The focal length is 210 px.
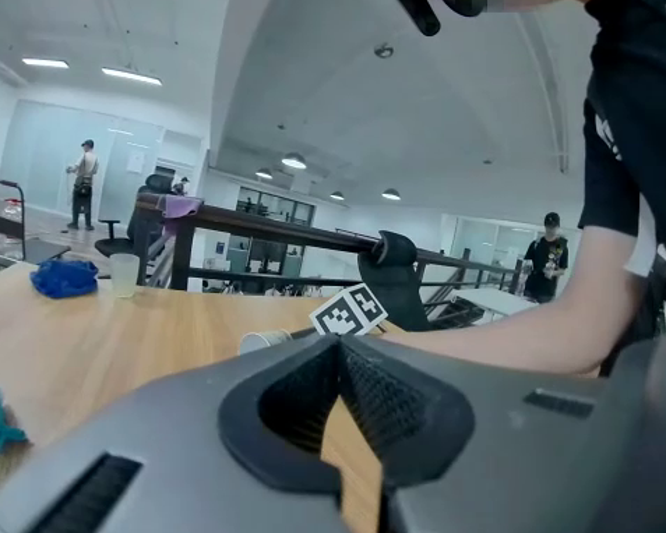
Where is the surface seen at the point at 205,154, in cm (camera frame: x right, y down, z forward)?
(-290.4, -245.4, 387.3)

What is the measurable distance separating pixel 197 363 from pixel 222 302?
0.274m

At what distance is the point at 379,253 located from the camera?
881mm

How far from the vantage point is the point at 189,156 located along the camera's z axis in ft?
12.497

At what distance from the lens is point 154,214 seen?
529mm

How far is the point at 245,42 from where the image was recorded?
832 mm

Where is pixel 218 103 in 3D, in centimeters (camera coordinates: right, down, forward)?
(-131.0, -178.5, 174.8)

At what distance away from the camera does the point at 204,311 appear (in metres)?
0.504

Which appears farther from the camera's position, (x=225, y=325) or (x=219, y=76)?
(x=219, y=76)

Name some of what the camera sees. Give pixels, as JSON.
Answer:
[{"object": "clear cup", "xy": [124, 272]}]

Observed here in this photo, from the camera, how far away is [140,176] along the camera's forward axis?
3.175 metres

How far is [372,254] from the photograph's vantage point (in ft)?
2.873

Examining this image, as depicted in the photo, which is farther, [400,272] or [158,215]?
[400,272]

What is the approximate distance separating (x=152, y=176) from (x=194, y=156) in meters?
3.133

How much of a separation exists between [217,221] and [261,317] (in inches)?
13.99

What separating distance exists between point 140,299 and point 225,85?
205.3cm

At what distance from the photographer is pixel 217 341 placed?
41.6 centimetres
